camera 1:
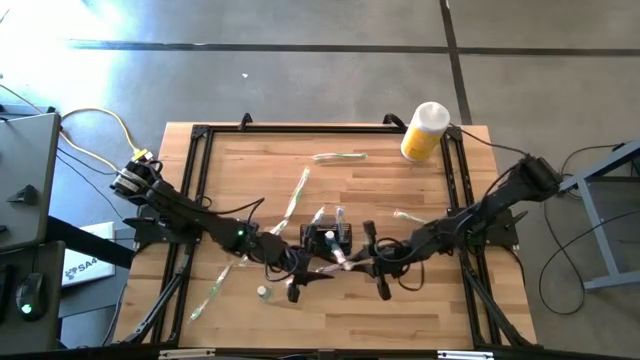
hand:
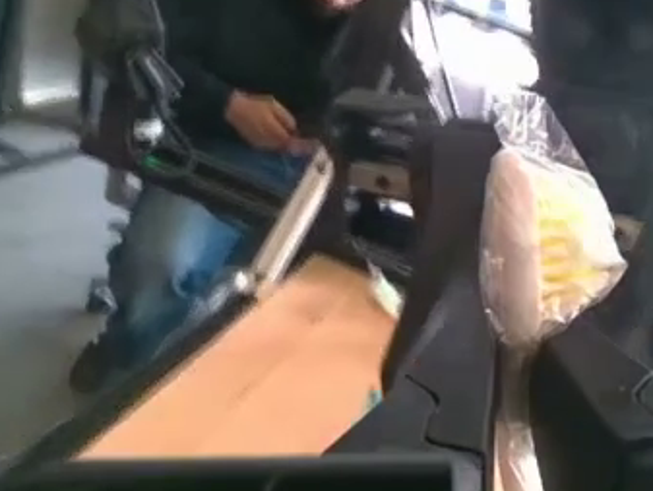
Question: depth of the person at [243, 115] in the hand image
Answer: 1.265 metres

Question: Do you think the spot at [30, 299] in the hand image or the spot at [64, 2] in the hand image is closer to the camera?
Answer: The spot at [30, 299] in the hand image

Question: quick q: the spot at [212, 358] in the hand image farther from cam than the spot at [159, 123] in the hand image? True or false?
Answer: False

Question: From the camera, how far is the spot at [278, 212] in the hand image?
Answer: 0.669 metres

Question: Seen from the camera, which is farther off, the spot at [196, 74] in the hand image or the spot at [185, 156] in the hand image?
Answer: The spot at [196, 74] in the hand image

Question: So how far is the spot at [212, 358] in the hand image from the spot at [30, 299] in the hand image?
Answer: 1.573 metres

